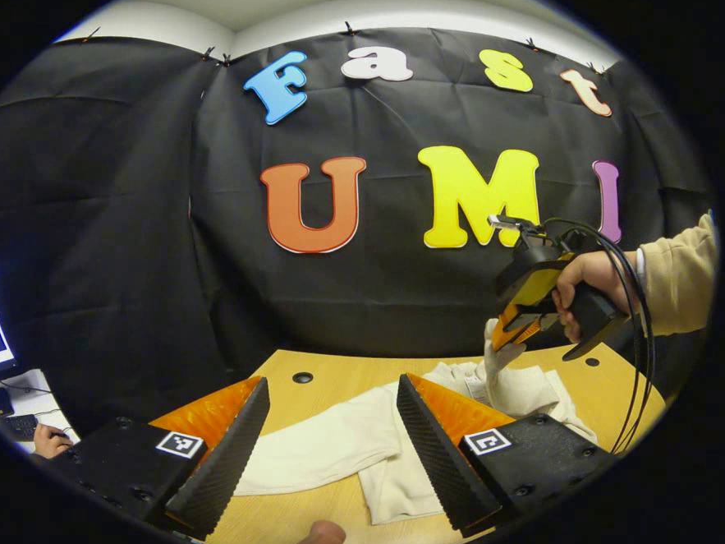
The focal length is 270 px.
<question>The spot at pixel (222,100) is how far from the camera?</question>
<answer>62.2 cm</answer>
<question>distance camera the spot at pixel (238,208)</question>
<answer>68.8 cm</answer>
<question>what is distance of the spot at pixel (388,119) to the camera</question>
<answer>61.6 cm</answer>
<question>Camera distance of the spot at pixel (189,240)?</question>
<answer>69.9 cm</answer>
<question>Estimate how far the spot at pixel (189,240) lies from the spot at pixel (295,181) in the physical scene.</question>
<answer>40.5 cm</answer>
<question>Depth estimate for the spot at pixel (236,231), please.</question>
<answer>69.7 cm</answer>
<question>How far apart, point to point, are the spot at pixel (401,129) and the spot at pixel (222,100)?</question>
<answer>62.5 cm</answer>
